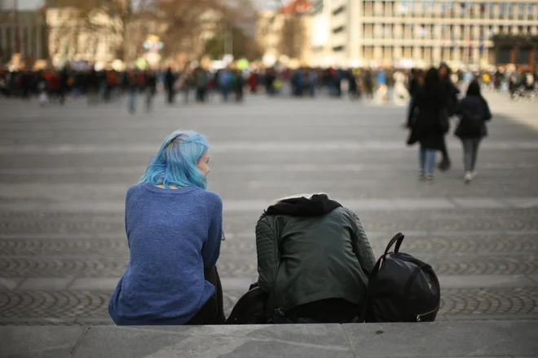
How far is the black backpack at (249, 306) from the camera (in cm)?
431.6
